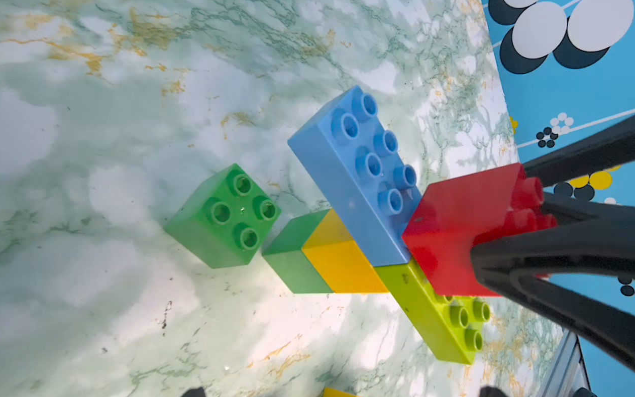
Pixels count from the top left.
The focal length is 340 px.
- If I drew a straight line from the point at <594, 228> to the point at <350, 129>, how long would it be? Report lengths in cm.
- Around 7.8cm.
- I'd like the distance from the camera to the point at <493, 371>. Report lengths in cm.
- It's about 35.7cm away.
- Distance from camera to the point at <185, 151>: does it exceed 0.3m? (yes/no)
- no
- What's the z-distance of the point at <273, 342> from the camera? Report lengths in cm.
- Estimated at 19.5cm.
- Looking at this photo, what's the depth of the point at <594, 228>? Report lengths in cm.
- Roughly 7.9cm from the viewpoint.
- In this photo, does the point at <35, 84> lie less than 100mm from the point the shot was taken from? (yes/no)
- no
